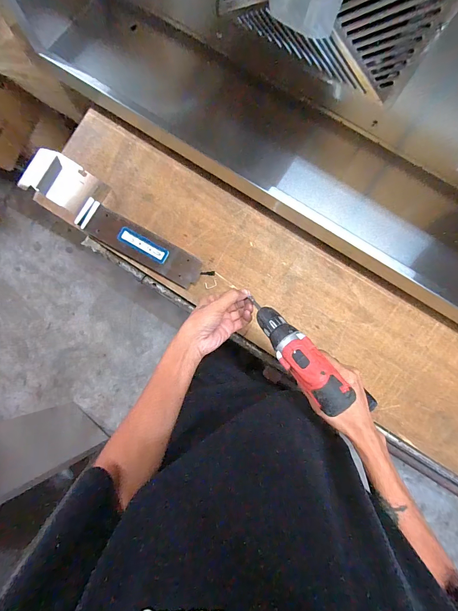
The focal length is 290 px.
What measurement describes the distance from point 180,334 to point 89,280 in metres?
1.156

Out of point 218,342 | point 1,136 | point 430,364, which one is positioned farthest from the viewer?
point 1,136

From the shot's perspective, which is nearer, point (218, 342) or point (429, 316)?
point (218, 342)

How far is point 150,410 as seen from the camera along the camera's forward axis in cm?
39.7

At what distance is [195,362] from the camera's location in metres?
0.453

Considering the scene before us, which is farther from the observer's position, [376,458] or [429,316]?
[429,316]

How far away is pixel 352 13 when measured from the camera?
434 millimetres

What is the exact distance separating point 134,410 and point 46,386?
52.46 inches

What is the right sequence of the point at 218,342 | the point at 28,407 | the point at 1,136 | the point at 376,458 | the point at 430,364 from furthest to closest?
the point at 28,407, the point at 1,136, the point at 430,364, the point at 218,342, the point at 376,458

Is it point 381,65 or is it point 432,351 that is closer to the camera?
point 381,65

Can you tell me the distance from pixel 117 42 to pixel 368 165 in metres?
0.701

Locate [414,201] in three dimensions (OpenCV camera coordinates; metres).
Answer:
(0.455, -0.255, 0.713)

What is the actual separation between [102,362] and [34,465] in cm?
51.1

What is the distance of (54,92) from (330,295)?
3.779 ft

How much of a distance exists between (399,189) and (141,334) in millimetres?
1193

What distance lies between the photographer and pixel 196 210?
2.188 ft

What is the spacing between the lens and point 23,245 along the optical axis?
1.456 metres

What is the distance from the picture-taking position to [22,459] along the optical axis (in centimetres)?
126.1

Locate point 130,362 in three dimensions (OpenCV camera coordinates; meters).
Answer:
(-0.485, 0.277, 1.426)

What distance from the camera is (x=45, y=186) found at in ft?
2.244

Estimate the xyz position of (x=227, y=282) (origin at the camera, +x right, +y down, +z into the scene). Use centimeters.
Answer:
(-0.2, -5.3, 66.0)

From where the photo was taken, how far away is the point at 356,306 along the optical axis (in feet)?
2.111

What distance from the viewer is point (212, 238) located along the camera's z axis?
663 millimetres
